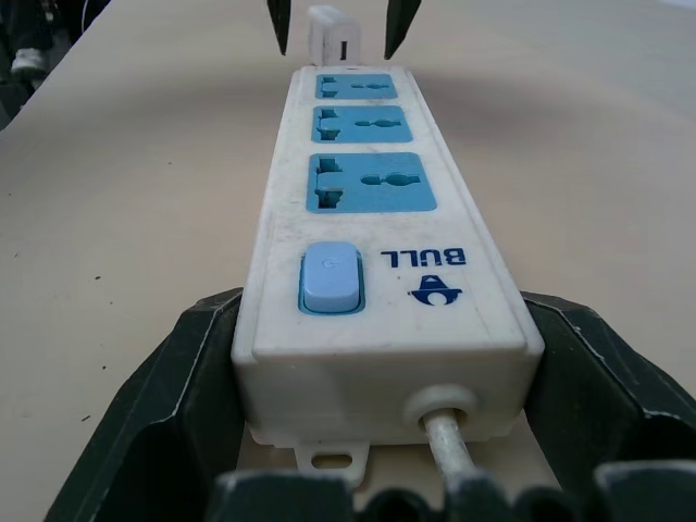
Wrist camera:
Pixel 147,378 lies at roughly 6.2 cm from the camera.
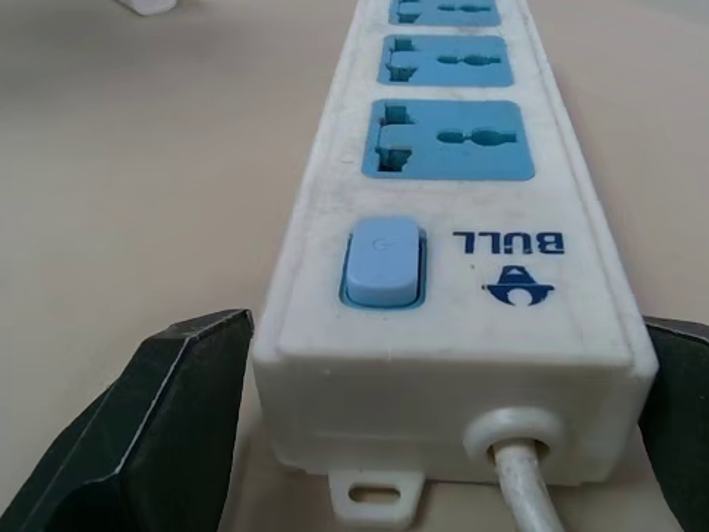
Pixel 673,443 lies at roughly 7.9 cm from the camera.
